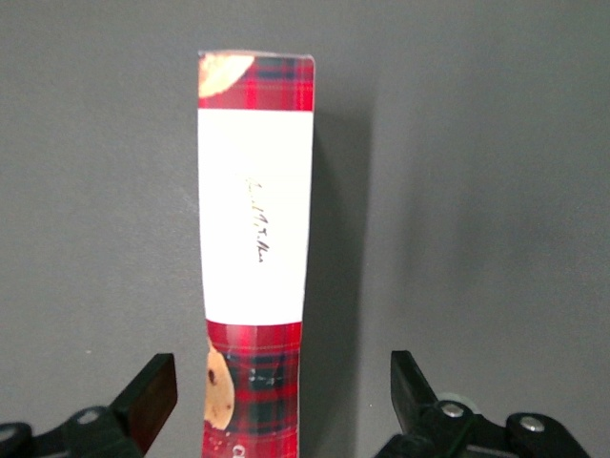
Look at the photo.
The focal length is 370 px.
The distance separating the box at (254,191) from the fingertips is 7.7 cm.
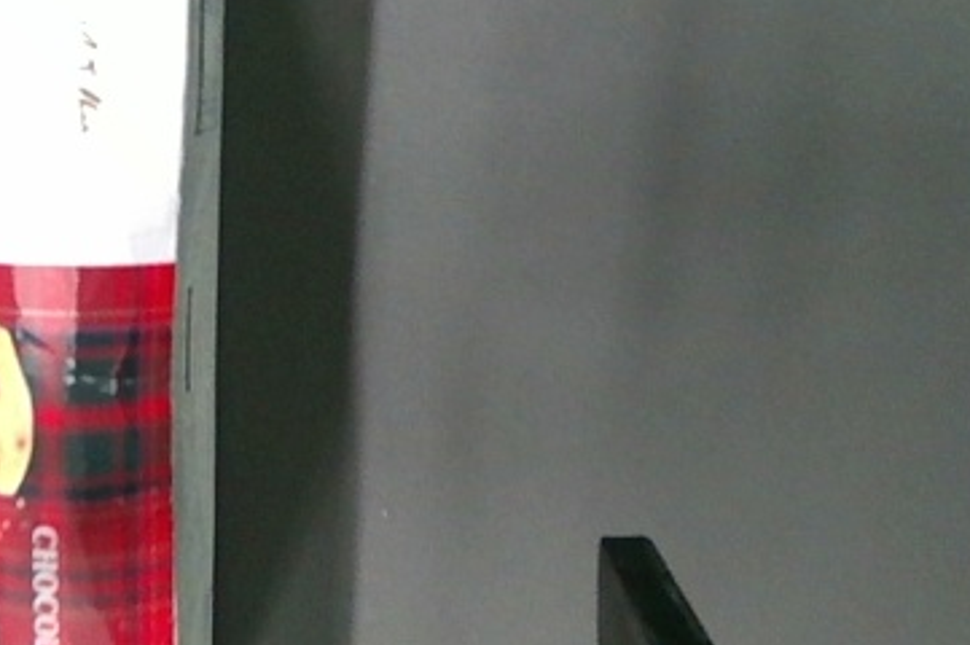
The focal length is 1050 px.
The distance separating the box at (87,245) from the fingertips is 5.7 cm.
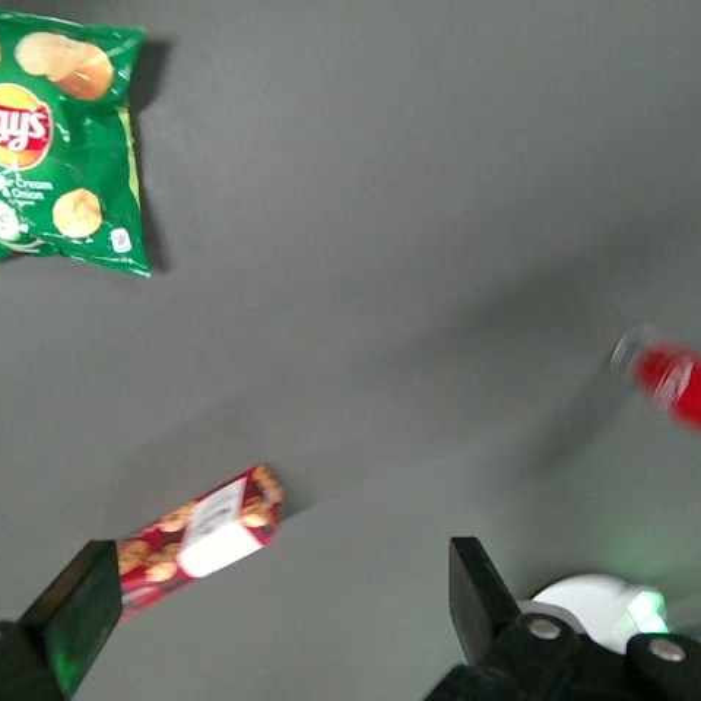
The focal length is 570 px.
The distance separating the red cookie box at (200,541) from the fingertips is 42.3 cm.
